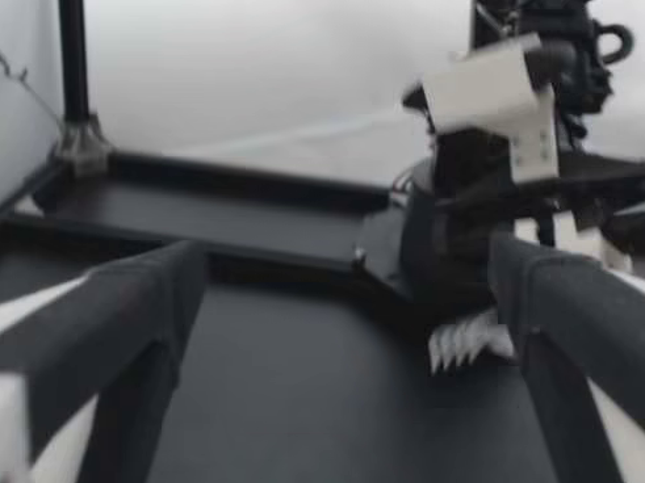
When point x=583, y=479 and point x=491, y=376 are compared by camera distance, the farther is point x=491, y=376.
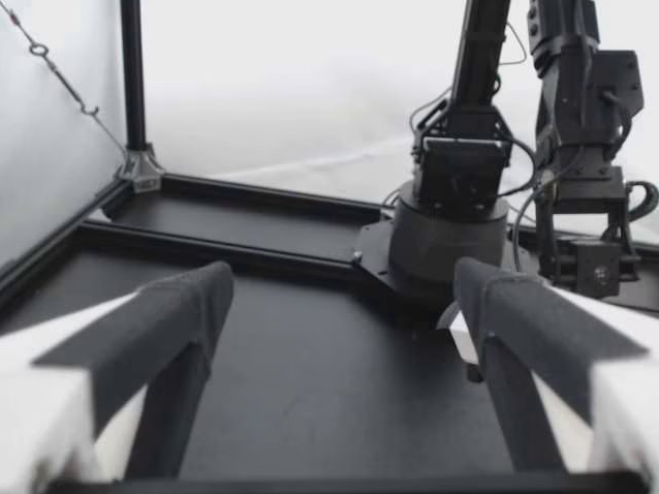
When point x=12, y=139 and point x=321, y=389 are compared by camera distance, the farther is point x=12, y=139.
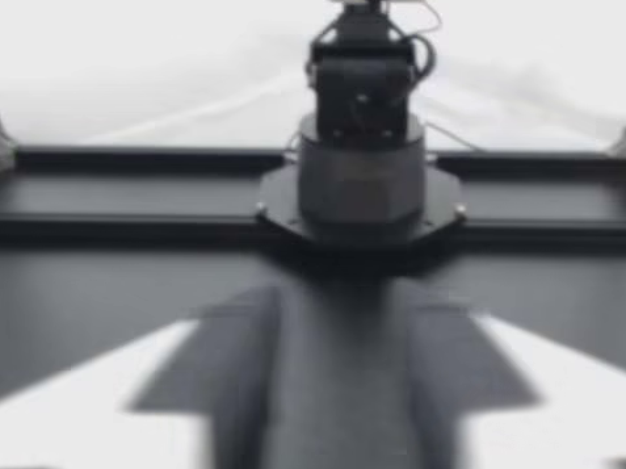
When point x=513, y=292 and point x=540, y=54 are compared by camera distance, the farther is point x=540, y=54.
